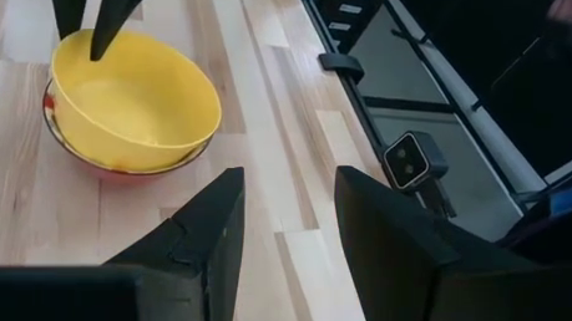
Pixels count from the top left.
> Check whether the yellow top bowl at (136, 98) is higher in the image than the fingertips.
yes
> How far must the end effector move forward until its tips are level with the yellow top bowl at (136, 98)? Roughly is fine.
0.22 m
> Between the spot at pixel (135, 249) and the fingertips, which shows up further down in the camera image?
the spot at pixel (135, 249)
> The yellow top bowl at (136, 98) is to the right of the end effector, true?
no
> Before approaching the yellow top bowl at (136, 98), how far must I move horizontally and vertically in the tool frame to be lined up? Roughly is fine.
0.11 m to the left, 0.04 m down
